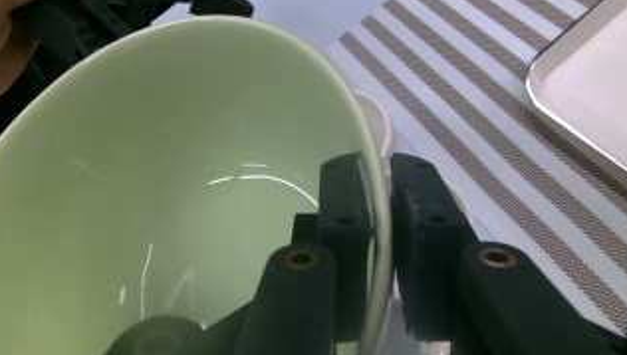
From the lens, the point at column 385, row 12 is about 0.338 m away.
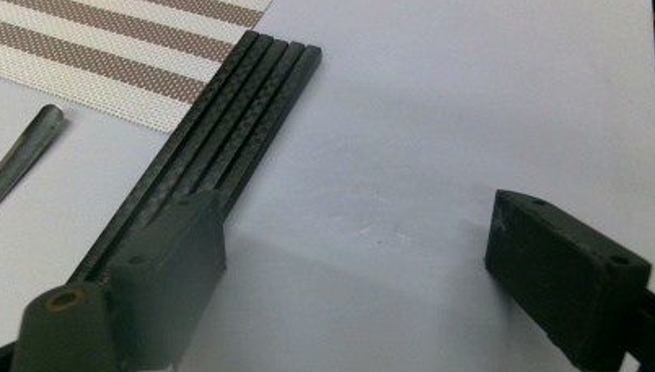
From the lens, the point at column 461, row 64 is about 0.139 m away.
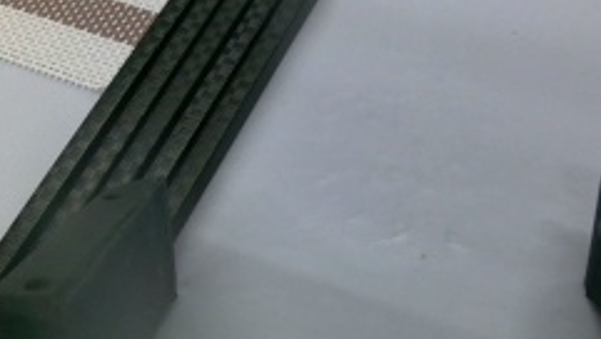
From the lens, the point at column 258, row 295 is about 0.102 m away.
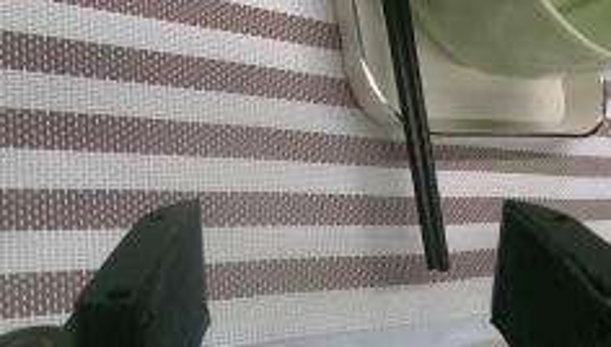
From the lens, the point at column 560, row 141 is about 0.284 m away.
